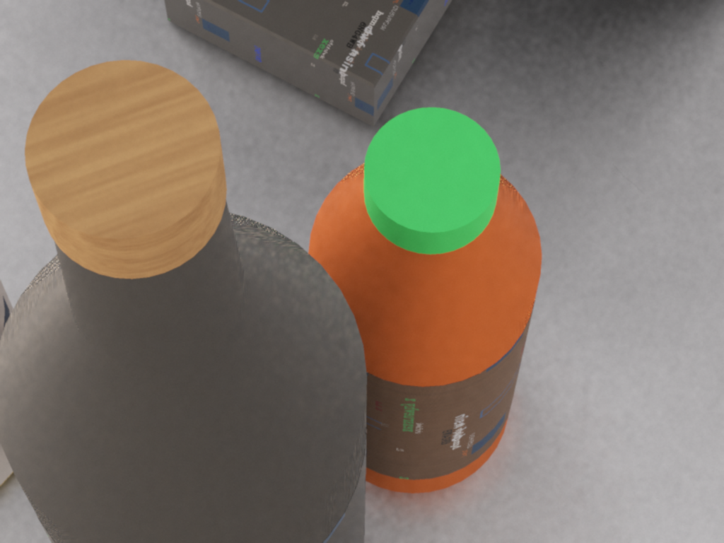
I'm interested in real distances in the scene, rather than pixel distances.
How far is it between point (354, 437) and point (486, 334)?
8.5cm

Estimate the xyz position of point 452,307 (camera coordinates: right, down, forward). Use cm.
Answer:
(2.1, 0.8, 49.8)

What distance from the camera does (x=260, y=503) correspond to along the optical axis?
417 mm

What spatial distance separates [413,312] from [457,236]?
0.106ft

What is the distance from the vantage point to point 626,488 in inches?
24.46

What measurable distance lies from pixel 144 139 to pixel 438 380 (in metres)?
0.205

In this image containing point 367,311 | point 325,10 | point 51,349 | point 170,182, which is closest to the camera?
point 170,182

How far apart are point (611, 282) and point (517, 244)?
0.470 feet

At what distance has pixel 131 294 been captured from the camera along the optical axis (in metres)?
0.349

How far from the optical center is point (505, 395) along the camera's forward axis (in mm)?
572

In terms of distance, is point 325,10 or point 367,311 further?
point 325,10

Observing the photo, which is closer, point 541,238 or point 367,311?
point 367,311

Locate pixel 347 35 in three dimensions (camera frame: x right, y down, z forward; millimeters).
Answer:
(-4, -70, 641)

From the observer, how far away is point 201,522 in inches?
16.34

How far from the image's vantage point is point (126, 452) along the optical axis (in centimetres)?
40.1

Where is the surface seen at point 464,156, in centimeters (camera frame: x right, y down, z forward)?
(2.2, -2.5, 47.4)

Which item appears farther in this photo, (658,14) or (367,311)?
(658,14)

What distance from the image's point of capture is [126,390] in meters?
0.388

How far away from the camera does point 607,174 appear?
65.6 cm

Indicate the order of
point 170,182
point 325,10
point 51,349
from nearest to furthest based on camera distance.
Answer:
1. point 170,182
2. point 51,349
3. point 325,10

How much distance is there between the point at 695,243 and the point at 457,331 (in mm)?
165

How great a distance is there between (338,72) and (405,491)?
126 millimetres

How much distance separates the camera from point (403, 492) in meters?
0.621
